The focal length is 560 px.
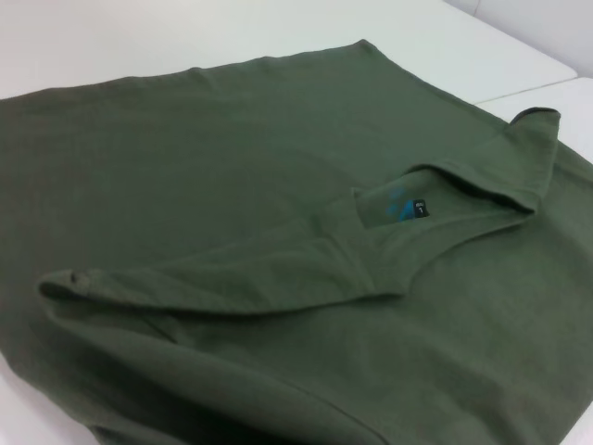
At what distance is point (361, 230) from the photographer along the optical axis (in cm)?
39.3

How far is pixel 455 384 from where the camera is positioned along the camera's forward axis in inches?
11.94

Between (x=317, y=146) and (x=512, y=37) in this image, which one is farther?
(x=512, y=37)

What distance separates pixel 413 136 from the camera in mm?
525

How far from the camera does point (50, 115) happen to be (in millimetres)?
421

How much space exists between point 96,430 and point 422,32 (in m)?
0.683

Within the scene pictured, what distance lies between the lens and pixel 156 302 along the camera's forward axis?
29.9 centimetres

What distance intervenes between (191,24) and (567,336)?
476 mm

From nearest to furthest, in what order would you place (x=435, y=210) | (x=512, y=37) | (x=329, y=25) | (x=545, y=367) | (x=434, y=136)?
(x=545, y=367) → (x=435, y=210) → (x=434, y=136) → (x=329, y=25) → (x=512, y=37)

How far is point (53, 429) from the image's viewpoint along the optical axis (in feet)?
0.788

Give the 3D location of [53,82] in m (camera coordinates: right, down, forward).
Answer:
(-0.189, -0.115, 0.457)

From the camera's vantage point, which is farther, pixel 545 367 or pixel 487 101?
pixel 487 101

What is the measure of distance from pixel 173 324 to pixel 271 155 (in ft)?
0.628

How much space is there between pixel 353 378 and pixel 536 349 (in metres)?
0.124

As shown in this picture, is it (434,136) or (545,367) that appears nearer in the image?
(545,367)

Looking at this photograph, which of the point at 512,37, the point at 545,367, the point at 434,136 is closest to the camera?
the point at 545,367

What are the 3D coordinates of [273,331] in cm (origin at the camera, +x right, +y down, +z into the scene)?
(-0.9, 5.7, 30.5)

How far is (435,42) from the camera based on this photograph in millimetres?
756

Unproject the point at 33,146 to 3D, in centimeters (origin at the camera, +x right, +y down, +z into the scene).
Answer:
(-17.4, -5.4, 38.7)

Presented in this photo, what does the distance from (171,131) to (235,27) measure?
0.250 m

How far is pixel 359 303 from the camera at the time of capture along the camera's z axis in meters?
0.335

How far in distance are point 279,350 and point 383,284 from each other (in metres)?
0.091

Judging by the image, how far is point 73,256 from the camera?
31.7cm
